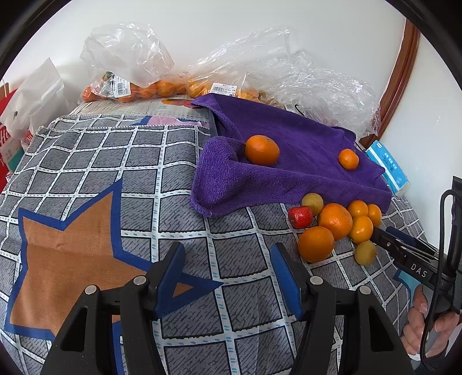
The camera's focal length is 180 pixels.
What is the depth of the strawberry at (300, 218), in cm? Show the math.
True size ≈ 2.0 cm
Edges: (299, 206), (302, 228)
Size in the image = √((302 − 299)² + (228 − 206)²) = 22 px
Distance = focal length × true size / size in the image = 180 × 2.0 / 22 = 16.4 cm
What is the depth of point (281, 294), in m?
0.110
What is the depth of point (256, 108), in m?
0.288
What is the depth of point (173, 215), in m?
0.133
